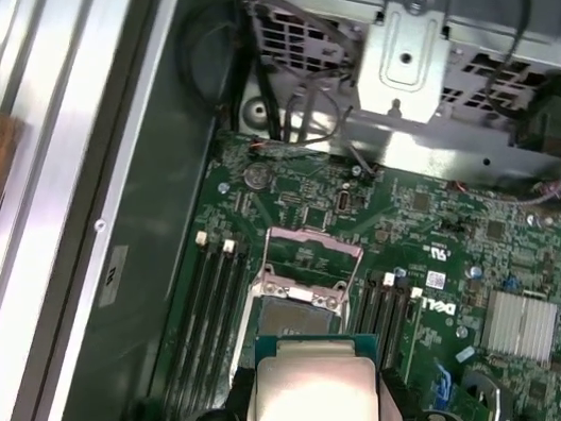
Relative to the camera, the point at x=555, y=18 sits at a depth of 23.6 centimetres.
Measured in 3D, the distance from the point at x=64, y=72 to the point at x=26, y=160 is 8.0 centimetres.
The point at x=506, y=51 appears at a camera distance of 23.7 centimetres.
